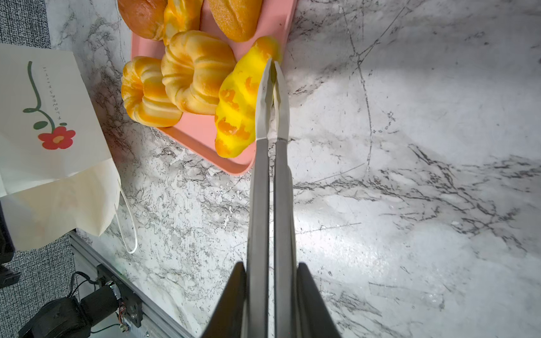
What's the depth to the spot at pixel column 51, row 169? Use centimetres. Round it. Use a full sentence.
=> From the lens, the spot at pixel column 51, row 169 is about 28 centimetres away.
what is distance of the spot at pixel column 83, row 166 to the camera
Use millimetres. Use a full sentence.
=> In this image, the depth of the spot at pixel column 83, row 166 is roughly 302 millimetres.
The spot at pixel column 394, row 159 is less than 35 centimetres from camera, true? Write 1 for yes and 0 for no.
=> 1
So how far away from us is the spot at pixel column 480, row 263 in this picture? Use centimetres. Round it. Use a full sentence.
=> The range from the camera to the spot at pixel column 480, row 263 is 16 centimetres.
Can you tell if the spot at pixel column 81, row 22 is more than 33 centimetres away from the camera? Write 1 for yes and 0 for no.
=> 1
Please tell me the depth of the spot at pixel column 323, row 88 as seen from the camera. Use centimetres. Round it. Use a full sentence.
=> The range from the camera to the spot at pixel column 323, row 88 is 20 centimetres.
